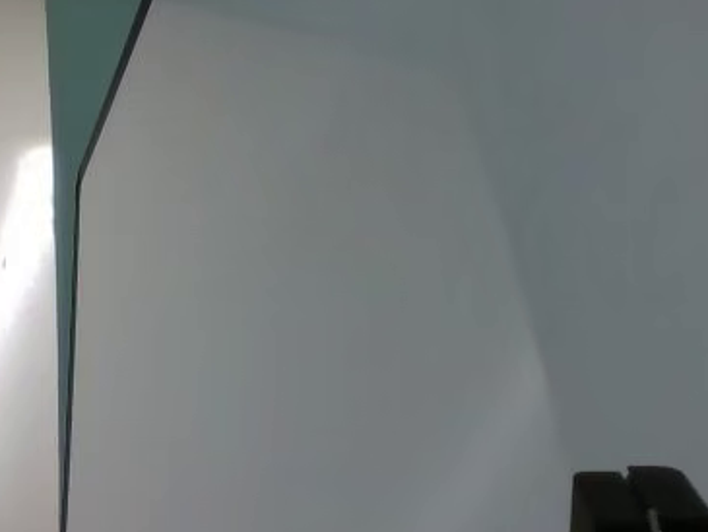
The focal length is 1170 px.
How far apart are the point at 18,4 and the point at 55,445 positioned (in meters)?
0.722

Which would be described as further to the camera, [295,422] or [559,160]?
[295,422]

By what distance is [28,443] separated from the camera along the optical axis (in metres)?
1.270

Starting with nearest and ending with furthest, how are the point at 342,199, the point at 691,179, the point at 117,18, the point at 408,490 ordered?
the point at 691,179, the point at 408,490, the point at 342,199, the point at 117,18

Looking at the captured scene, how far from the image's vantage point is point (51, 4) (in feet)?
5.923

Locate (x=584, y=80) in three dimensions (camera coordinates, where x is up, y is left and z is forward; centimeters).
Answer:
(3.9, -4.9, 25.3)

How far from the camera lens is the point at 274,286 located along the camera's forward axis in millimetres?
432

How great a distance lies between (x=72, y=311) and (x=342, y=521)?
1.964 ft

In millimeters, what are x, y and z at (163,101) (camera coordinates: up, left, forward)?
(92, 107, 663)

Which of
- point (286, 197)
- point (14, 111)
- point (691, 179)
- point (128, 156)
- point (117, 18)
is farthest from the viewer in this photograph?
point (117, 18)

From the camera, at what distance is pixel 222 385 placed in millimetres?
479

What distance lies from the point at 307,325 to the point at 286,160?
0.077 m

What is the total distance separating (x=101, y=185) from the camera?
839mm

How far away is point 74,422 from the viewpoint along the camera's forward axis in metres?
0.827

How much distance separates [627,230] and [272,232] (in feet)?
0.751

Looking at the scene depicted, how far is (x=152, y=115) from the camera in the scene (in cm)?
68.9

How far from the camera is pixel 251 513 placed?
1.383 ft

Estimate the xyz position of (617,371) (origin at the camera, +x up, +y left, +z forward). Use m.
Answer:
(-0.020, -0.051, 0.227)

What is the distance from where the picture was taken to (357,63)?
1.254 ft

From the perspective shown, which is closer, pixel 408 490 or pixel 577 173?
pixel 577 173

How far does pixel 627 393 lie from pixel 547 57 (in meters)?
0.085

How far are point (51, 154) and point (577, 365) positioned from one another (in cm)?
138.2

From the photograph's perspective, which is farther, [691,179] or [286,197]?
[286,197]
